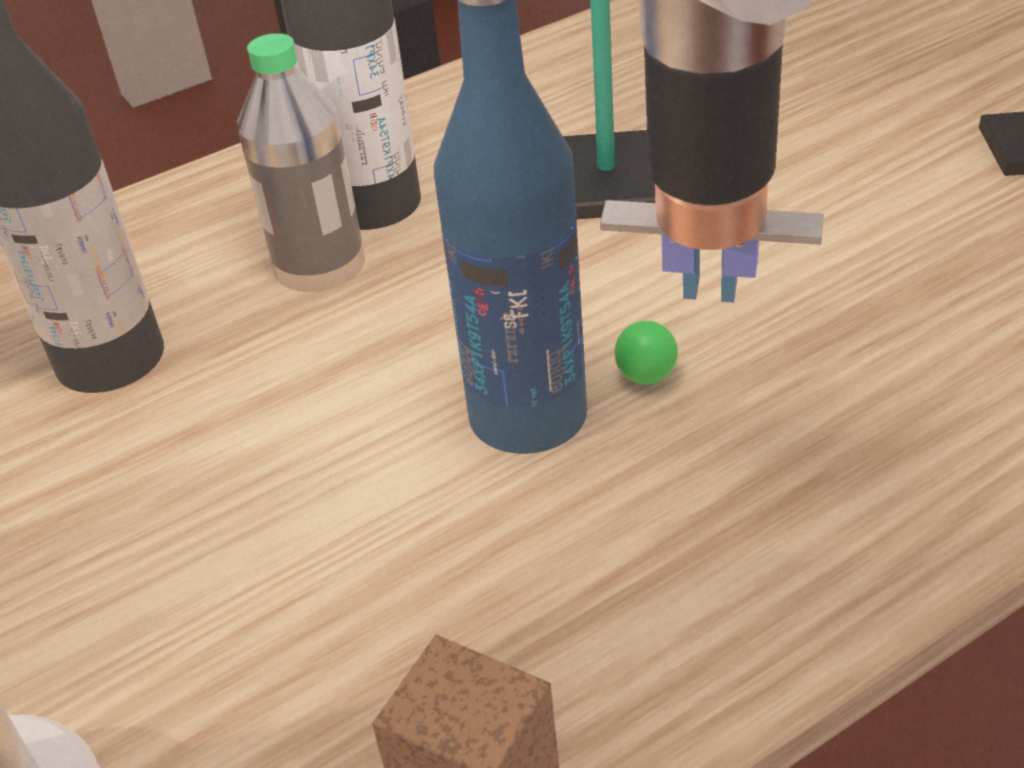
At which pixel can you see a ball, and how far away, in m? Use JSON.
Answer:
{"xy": [646, 352], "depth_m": 0.807}

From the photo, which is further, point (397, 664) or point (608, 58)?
point (608, 58)

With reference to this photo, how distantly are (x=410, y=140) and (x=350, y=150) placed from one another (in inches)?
2.08

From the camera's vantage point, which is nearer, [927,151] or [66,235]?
[66,235]

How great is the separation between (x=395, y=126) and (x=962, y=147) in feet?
1.44

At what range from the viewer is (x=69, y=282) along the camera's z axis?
0.81 meters

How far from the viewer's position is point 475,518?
2.497ft

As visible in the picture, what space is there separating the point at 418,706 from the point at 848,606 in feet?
0.82

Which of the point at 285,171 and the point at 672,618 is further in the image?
the point at 285,171

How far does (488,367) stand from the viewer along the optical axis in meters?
0.76

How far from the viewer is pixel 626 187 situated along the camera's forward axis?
0.98 meters

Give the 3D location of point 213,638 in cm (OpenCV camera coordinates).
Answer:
(-16.4, 14.0, 71.1)

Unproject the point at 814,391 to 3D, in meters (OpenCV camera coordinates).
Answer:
(0.191, 0.005, 0.818)

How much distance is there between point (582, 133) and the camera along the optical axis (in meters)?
1.07

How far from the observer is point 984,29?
114.0 centimetres

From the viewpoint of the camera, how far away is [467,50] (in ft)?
2.12

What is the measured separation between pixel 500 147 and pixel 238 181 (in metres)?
0.45

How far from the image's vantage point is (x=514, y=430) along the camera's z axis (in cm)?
78.4
